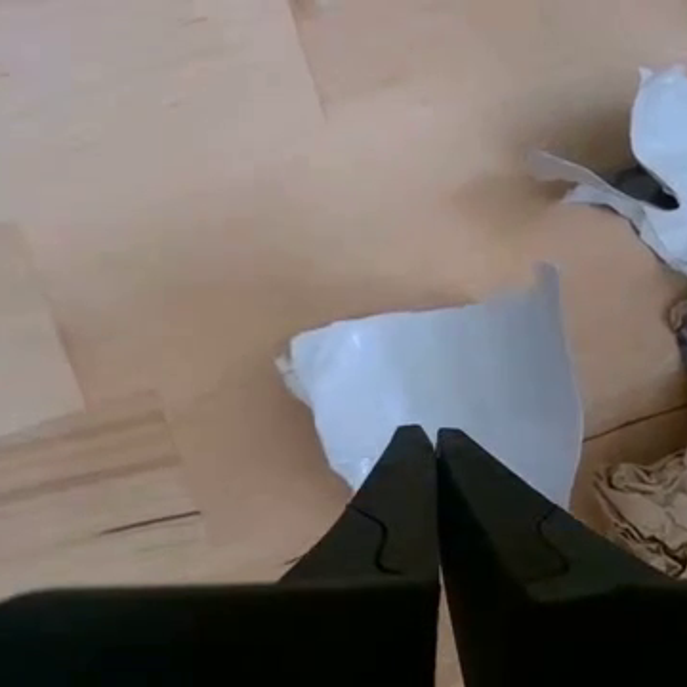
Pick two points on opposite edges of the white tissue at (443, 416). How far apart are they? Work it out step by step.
Real size ≈ 6.8 cm
Edge pixels: (325, 449), (575, 380)
Size in the image = √((575 - 325)² + (449 - 380)²) = 259 px
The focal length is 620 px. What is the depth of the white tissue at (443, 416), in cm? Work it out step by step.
Distance = focal length × real size / size in the image = 620 × 6.8 / 259 = 16.3 cm
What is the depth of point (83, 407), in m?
0.145
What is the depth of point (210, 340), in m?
0.150
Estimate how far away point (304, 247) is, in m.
0.153
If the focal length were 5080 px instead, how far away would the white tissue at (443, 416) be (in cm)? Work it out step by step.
Distance = focal length × real size / size in the image = 5080 × 6.8 / 259 = 133.4 cm
